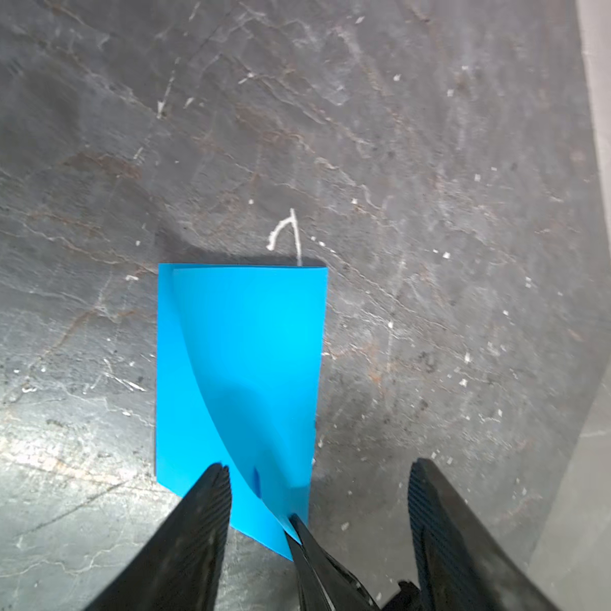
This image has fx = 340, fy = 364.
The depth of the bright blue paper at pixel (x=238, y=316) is 18.1 cm.
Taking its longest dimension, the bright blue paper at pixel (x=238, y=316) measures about 14.3 cm.
